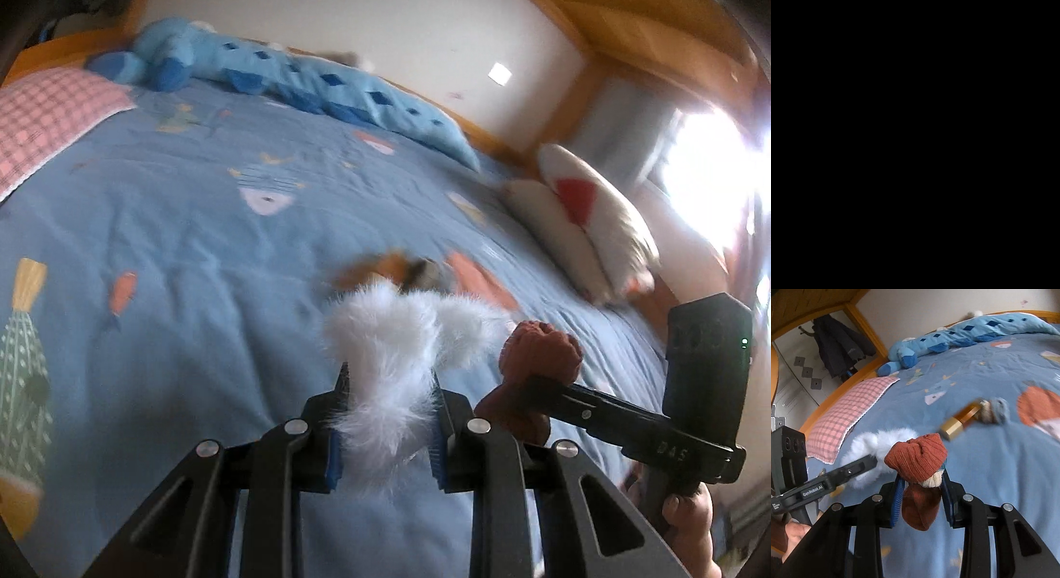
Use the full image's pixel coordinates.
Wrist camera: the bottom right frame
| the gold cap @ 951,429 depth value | 0.247 m |
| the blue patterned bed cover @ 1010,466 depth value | 0.157 m |
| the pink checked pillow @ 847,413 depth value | 0.597 m |
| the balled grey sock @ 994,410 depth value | 0.215 m |
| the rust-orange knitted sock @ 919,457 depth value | 0.093 m |
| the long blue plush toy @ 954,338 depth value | 0.763 m |
